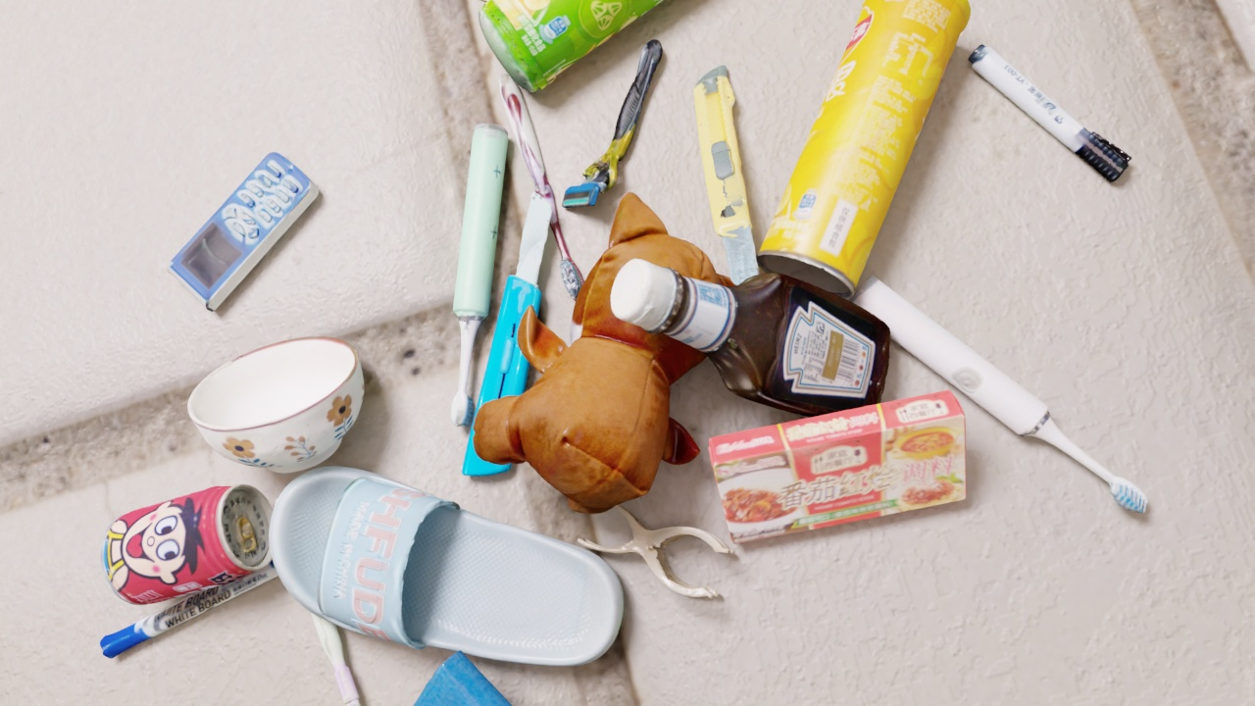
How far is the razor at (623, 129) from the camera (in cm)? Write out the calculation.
Opposite edges: (661, 42), (570, 208)
True size across the view ≈ 13.8 cm
Apparent size = √((661 − 570)² + (208 − 42)²) = 189 px
Focal length ≈ 900 px
Distance from the camera = focal length × true size ÷ apparent size = 900 × 13.8 ÷ 189 = 65.7 cm
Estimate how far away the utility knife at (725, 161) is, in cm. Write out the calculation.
Opposite edges: (709, 71), (738, 282)
True size across the view ≈ 14.7 cm
Apparent size = √((738 − 709)² + (282 − 71)²) = 213 px
Distance from the camera = focal length × true size ÷ apparent size = 900 × 14.7 ÷ 213 = 62.1 cm
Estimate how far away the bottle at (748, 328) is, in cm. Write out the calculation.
Opposite edges: (611, 289), (886, 374)
True size across the view ≈ 17.4 cm
Apparent size = √((886 − 611)² + (374 − 289)²) = 288 px
Distance from the camera = focal length × true size ÷ apparent size = 900 × 17.4 ÷ 288 = 54.4 cm
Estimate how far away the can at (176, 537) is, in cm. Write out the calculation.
Opposite edges: (103, 563), (271, 514)
True size across the view ≈ 12.0 cm
Apparent size = √((271 − 103)² + (563 − 514)²) = 175 px
Distance from the camera = focal length × true size ÷ apparent size = 900 × 12.0 ÷ 175 = 61.7 cm
